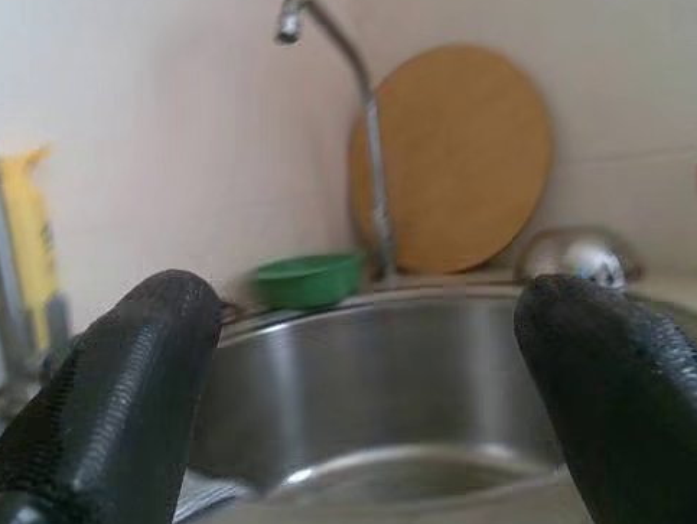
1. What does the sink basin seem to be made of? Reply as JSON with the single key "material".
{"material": "metal"}
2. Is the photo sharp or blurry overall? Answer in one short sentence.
The photo is somewhat blurry overall.
3. What distance separates the surface at (380, 397) from the camera?
58.4 cm
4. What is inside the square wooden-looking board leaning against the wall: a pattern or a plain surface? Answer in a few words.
The board is round, with a plain surface.
5. Measure the surface at (72, 361) to the surface at (264, 267), straight line.
61.6 cm
6. Which is nearer to us in this shot, the surface at (290, 244) or the yellow bottle at (33, 249)?
the yellow bottle at (33, 249)
